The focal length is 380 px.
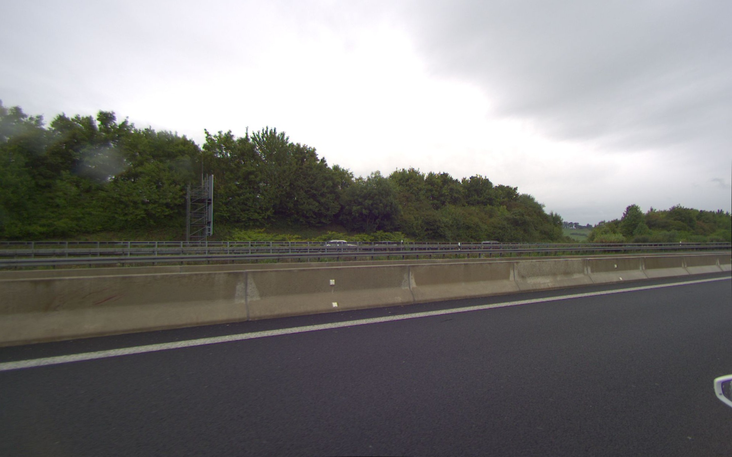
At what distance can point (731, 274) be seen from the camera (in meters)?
14.8

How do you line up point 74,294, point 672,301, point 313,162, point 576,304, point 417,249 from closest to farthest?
point 74,294, point 576,304, point 672,301, point 417,249, point 313,162

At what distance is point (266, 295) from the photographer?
21.8ft

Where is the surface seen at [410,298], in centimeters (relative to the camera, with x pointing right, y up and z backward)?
(90, -140, -812)

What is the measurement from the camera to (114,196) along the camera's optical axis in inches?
1486

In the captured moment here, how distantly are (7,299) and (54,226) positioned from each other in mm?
37481

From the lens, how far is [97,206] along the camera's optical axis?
3604 centimetres

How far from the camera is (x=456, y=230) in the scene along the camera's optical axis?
2347 inches

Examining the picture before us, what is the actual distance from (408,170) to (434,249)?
3778 centimetres

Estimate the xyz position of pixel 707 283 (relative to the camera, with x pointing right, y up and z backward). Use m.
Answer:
(10.82, -1.59, -11.99)

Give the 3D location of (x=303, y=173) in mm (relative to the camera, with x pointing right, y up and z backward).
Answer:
(-8262, 6995, -47639)

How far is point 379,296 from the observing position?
25.4 ft

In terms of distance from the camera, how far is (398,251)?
27178 mm

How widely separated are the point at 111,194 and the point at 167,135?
345 inches

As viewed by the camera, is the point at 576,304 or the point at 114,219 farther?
the point at 114,219

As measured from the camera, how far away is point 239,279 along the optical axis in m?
6.48

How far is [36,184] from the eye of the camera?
1388 inches

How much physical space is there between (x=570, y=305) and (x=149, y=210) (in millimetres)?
42516

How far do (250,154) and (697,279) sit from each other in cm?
4363

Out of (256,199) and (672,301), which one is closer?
(672,301)

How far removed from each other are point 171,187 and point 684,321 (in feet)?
137

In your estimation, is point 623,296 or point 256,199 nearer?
point 623,296

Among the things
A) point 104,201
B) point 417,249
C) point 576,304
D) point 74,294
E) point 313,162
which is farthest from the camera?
point 313,162
